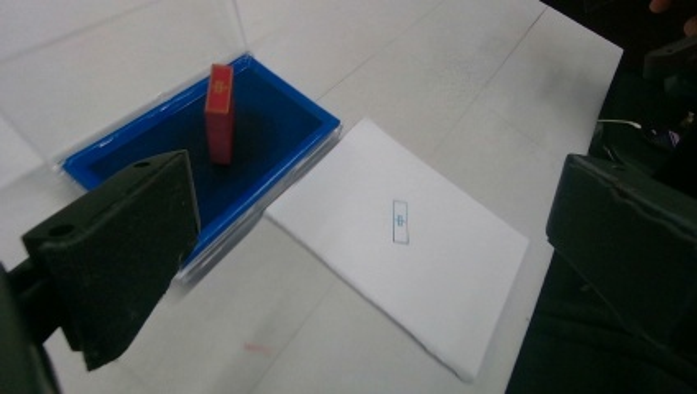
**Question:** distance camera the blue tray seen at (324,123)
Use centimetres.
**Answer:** From where the picture was taken, the blue tray seen at (324,123) is about 23.3cm away.

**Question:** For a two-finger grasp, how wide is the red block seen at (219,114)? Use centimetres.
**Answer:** The real width of the red block seen at (219,114) is roughly 1.3cm.

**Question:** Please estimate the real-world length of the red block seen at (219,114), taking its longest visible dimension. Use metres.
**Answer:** The overall length of the red block seen at (219,114) works out to 0.051m.

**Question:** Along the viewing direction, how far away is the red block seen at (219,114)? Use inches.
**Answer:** In this image, the depth of the red block seen at (219,114) is roughly 6.5in.

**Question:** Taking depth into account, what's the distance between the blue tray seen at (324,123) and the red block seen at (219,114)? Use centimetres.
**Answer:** From the blue tray seen at (324,123) to the red block seen at (219,114) it is 8.2cm.

